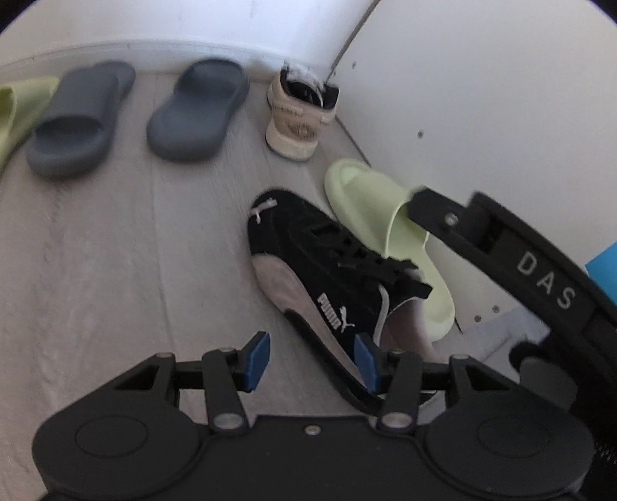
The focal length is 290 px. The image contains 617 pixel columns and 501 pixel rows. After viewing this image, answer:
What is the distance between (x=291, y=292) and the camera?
0.762 ft

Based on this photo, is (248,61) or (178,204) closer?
(178,204)

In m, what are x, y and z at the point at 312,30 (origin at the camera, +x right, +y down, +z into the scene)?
(-0.003, -0.421, 0.382)

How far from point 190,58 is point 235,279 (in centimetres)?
39.4

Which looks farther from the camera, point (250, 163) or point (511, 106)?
point (250, 163)

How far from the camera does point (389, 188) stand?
1.097 ft

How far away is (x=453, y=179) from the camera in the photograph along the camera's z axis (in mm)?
333

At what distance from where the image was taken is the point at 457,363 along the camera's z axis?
8.4cm

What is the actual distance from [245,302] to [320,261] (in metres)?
0.093

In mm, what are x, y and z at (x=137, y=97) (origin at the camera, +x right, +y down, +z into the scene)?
(-279, -270, 332)

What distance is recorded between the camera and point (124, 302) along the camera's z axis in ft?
0.700

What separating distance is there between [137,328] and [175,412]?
7.50 inches

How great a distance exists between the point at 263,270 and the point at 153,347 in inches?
4.64

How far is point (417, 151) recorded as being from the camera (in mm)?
371

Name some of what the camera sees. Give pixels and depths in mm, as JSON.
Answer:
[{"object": "green slide", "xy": [381, 223], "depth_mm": 309}, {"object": "black Puma sneaker", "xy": [328, 265], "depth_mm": 219}, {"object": "beige sneaker", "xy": [301, 112], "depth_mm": 334}]

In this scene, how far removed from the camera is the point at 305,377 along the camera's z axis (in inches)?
10.06

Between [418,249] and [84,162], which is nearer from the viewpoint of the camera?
[84,162]

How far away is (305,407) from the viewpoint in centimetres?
24.0
